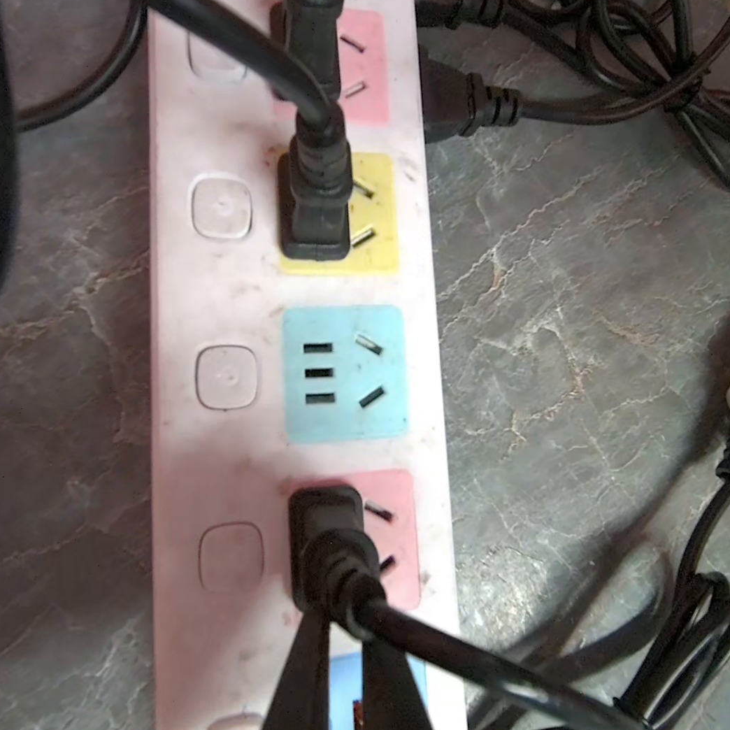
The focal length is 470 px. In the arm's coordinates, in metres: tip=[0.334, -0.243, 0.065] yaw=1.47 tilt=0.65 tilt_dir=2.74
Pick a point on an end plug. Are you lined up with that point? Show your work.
End plug: at (324, 537)
Going straight down, the gripper lands at: (346, 623)
Offset right in the picture ≈ -0.002 m
Offset up in the picture ≈ 0.014 m
Picture right, in the arm's axes = (cos(yaw), sin(yaw)) = (cos(1.47), sin(1.47)) = (0.101, 0.995)
Picture up, in the arm's axes = (-sin(yaw), cos(yaw)) = (-0.995, 0.101)
Move = offset right * picture right + offset up * picture up = -0.002 * (0.101, 0.995) + 0.014 * (-0.995, 0.101) = (-0.014, -0.001) m
New position = tip + move = (0.334, -0.243) + (-0.014, -0.001) = (0.320, -0.244) m
Distance to move = sqrt((-0.014)^2 + (-0.001)^2) = 0.014 m
Lined up (within 0.02 m)? 0.014 < 0.02, so yes
